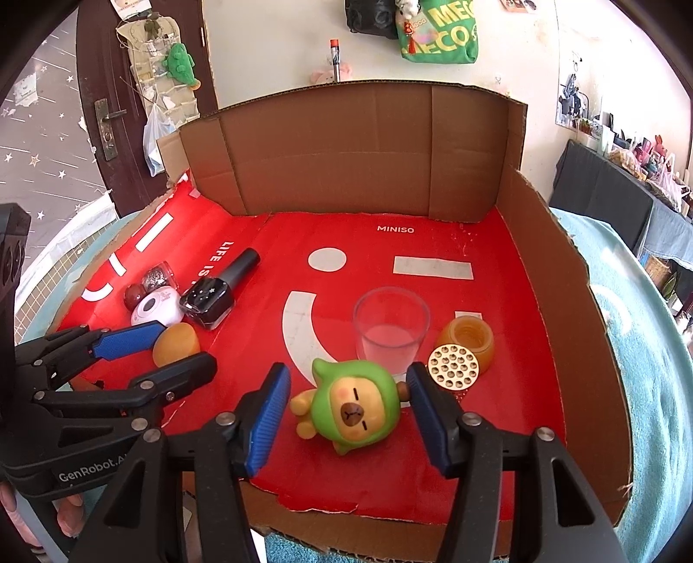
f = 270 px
the spot at pixel (323, 223) z distance from camera: 26.3 centimeters
closest to lens, the gold-capped jar near (465, 351) or the green-hooded toy near (353, 409): The green-hooded toy
the spot at pixel (184, 370) z-depth: 11.1 centimeters
Distance (the gold-capped jar near (465, 351), the green-hooded toy near (353, 409)): 6.2 centimeters
farther from camera (the spot at pixel (319, 445) vs the spot at pixel (427, 267)): The spot at pixel (427, 267)
